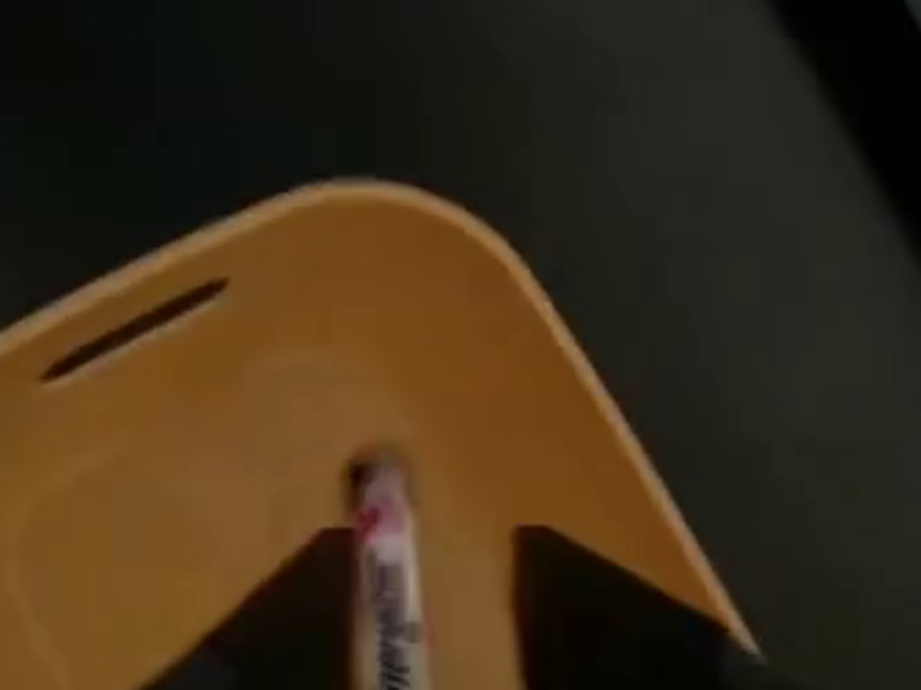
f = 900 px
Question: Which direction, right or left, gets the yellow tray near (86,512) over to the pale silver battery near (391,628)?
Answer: Right.

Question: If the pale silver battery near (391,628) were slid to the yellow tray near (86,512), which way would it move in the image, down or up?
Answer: Up.

